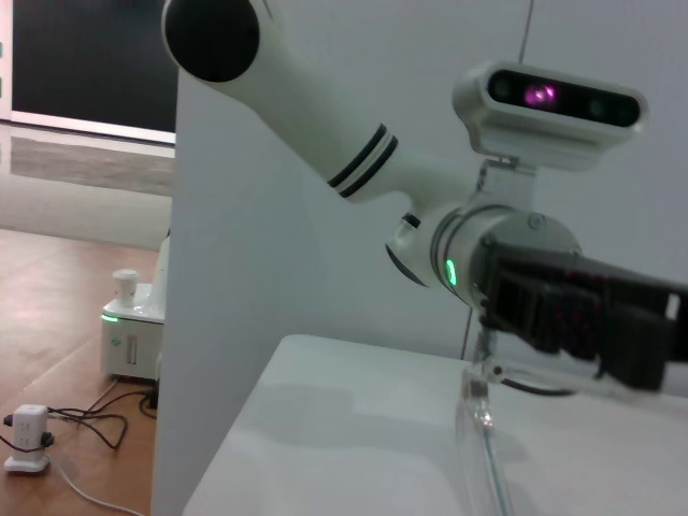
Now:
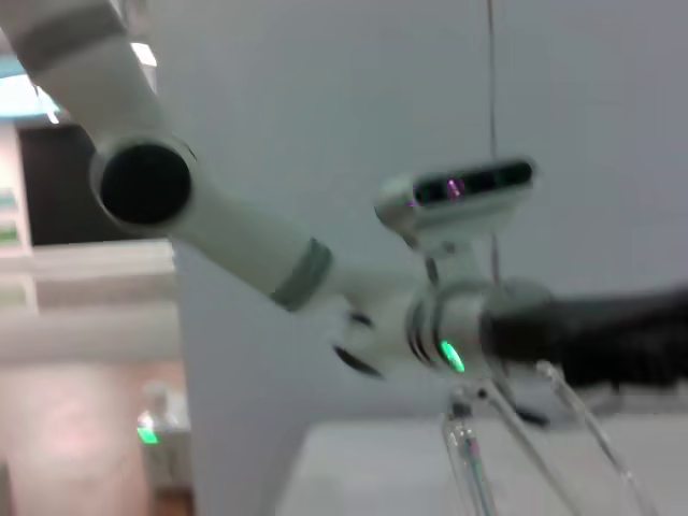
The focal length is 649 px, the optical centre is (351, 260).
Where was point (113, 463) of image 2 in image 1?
[71, 340]
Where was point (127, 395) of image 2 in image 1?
[93, 277]
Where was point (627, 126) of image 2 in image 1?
[651, 99]
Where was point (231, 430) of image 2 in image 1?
[206, 324]
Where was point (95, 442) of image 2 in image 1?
[55, 316]
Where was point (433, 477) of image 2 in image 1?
[396, 400]
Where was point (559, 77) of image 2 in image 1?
[597, 36]
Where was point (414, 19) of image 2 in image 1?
out of view
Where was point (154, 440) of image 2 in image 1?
[117, 324]
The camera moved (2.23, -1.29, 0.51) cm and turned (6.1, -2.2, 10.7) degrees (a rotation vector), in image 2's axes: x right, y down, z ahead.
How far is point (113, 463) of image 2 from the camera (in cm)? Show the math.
Match in image 1: (71, 340)
Lens distortion: small
Without the rotation = (71, 340) rotated by (-6.1, 2.2, -10.7) degrees = (120, 458)
Parallax in x = 120 − 113 = 7 px, too small to triangulate
Depth ≈ 215.5 cm
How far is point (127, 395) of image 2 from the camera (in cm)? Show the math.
Match in image 1: (93, 277)
Lens distortion: small
Without the rotation = (93, 277) rotated by (-6.1, 2.2, -10.7) degrees = (132, 391)
Parallax in x = 132 − 127 = 5 px, too small to triangulate
Depth ≈ 280.3 cm
